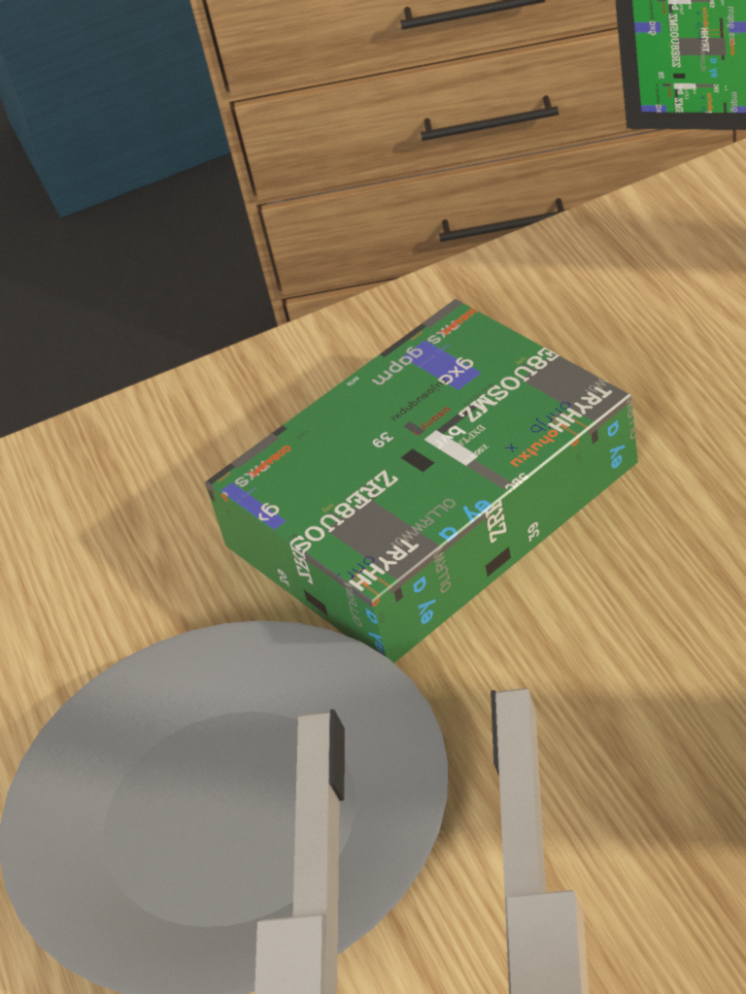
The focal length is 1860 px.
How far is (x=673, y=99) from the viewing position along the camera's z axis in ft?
3.197

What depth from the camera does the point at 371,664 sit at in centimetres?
88.1

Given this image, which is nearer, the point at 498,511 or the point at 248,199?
the point at 498,511

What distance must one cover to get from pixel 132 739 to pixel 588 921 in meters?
0.238

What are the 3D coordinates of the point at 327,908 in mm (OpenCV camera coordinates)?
(-14, 129, 585)

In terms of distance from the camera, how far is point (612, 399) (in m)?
0.935

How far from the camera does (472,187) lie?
2260mm

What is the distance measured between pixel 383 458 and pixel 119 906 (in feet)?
0.841

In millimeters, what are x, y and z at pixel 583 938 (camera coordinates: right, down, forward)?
(64, 135, 569)

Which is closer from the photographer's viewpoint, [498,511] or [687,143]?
[498,511]

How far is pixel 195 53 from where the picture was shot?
2757 mm

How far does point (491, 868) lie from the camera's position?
811 millimetres

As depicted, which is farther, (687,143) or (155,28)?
(155,28)

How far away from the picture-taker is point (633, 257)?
1.089 meters

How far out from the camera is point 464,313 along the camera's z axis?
1.002m

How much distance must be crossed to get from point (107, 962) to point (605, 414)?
358mm

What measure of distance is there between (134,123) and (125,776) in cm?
204.7
